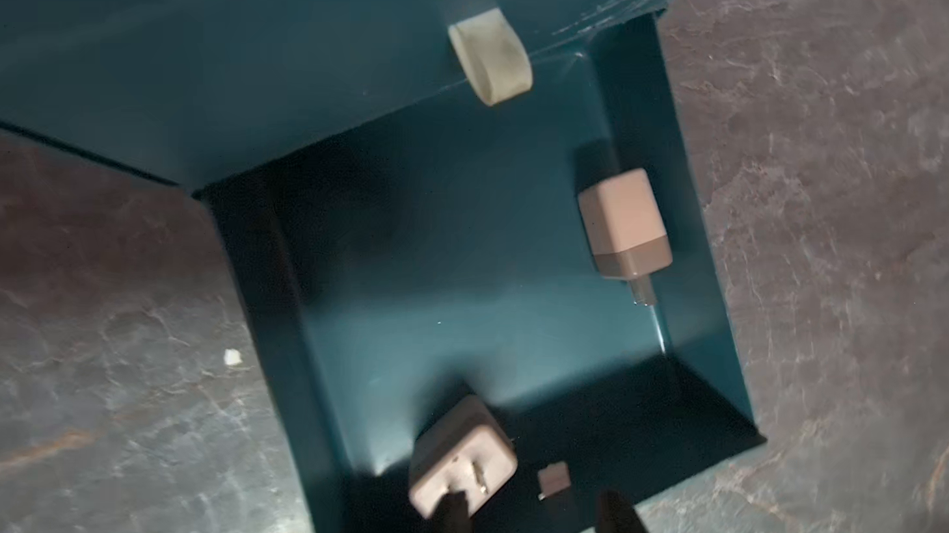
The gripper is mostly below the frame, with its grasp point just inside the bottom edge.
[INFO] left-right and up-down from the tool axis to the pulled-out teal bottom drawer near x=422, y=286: 5.5 centimeters to the left and 2.2 centimeters down.
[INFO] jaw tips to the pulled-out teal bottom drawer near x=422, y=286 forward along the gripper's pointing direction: 13.0 centimeters.
